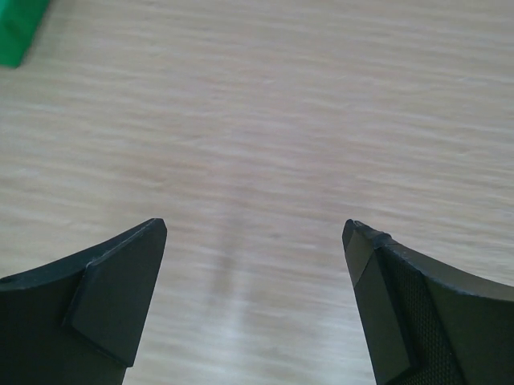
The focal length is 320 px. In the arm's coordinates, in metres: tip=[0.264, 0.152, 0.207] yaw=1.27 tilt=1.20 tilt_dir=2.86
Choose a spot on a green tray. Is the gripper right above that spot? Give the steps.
Green tray: pixel (20, 15)
Where the gripper would land: (261, 267)
Error right in the picture ≈ -0.301 m
Error up in the picture ≈ 0.299 m
Picture right, in the arm's axes = (cos(yaw), sin(yaw)) = (cos(1.27), sin(1.27)) = (0.296, 0.955)
Picture up, in the arm's axes = (-sin(yaw), cos(yaw)) = (-0.955, 0.296)
Move = error right × picture right + error up × picture up = -0.301 × (0.296, 0.955) + 0.299 × (-0.955, 0.296) = (-0.375, -0.199) m
New position = tip + move = (0.264, 0.152) + (-0.375, -0.199) = (-0.111, -0.047) m
Distance to move = √((-0.375)² + (-0.199)²) = 0.425 m
Lined up (within 0.02 m)? 0.425 ≥ 0.02, so no
